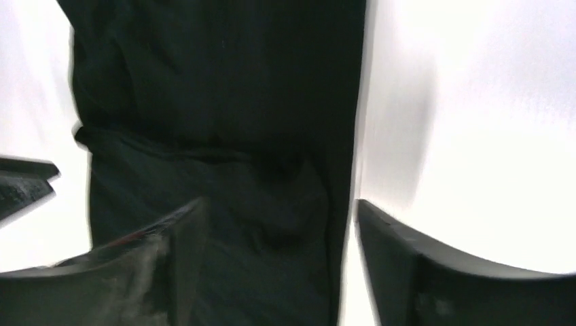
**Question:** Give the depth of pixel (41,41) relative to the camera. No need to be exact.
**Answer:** 287 millimeters

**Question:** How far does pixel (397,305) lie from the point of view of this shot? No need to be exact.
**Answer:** 84 millimeters

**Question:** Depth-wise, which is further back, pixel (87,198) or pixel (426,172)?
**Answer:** pixel (87,198)

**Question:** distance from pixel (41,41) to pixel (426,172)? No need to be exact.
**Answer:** 367 millimeters

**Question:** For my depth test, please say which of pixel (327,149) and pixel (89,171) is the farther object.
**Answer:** pixel (89,171)

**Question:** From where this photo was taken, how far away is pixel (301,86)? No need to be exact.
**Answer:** 178 millimeters

